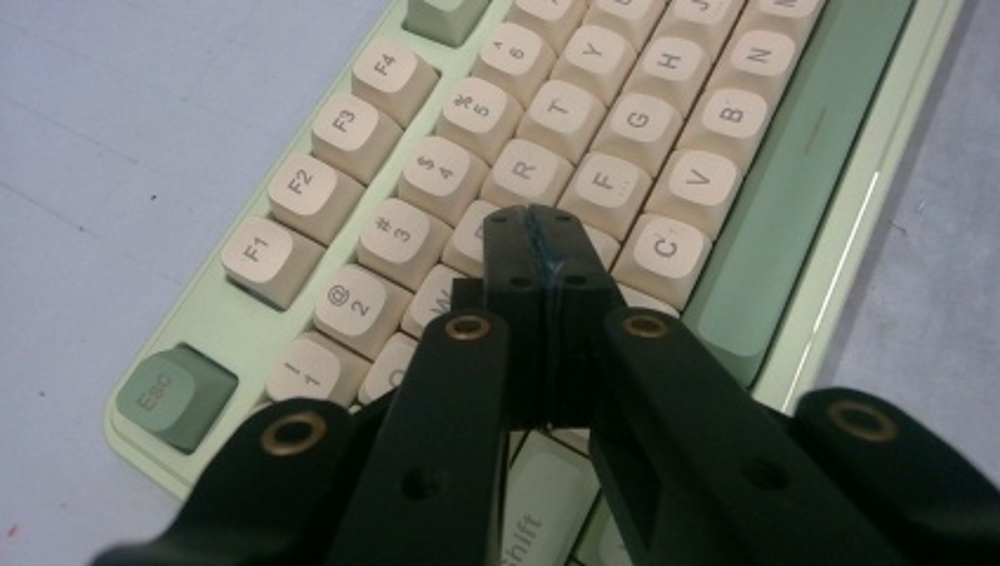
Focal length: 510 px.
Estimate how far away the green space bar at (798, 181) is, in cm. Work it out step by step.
Real span: about 1.7 cm
Edges: (756, 162), (829, 195)
Apparent span = sqrt((829 - 756)^2 + (195 - 162)^2) = 80 px
Distance from the camera = focal length * real span / apparent span = 510 * 1.7 / 80 = 10.8 cm
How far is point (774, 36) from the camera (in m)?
0.125
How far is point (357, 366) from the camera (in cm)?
11.3
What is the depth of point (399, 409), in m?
0.062
